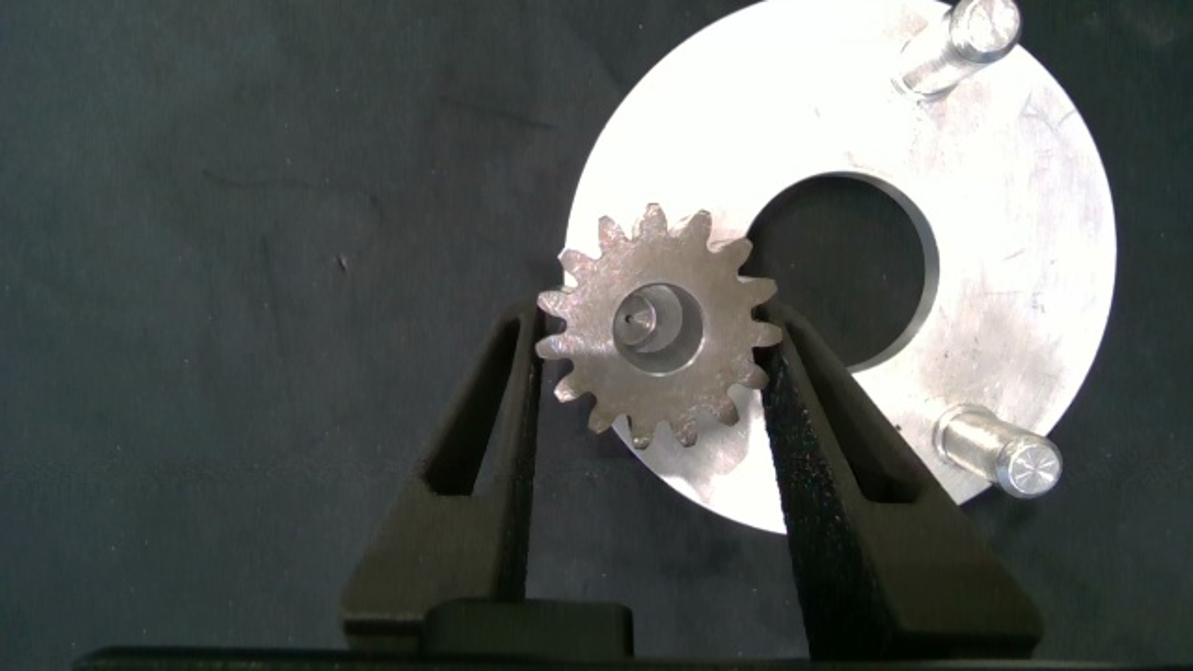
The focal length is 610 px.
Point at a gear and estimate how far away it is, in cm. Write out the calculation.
Position in the image: (660, 338)
Opposite edges: (658, 207), (658, 422)
Apparent span = 422 - 207 = 215 px
Real span ~ 3.8 cm
Distance = focal length * real span / apparent span = 610 * 3.8 / 215 = 10.8 cm
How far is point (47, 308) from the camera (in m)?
0.161
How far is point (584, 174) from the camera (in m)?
0.148
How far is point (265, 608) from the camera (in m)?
0.171
